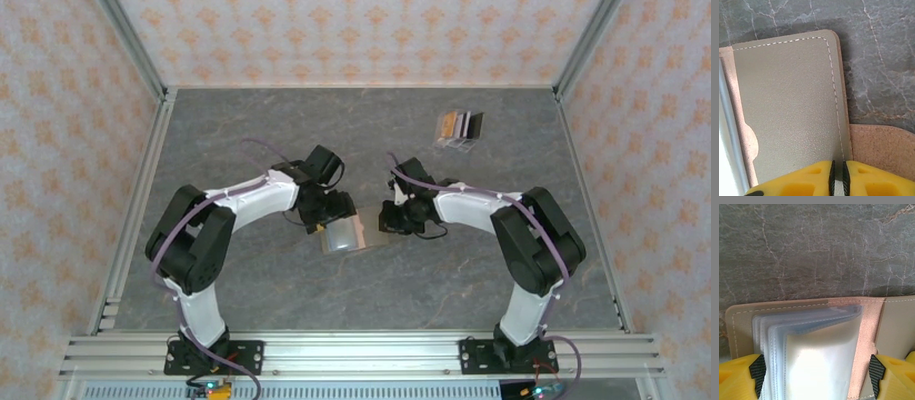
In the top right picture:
How far is the card holder located at (786, 90) from my fingertips?
A: 2 cm B: 4 cm
=> B
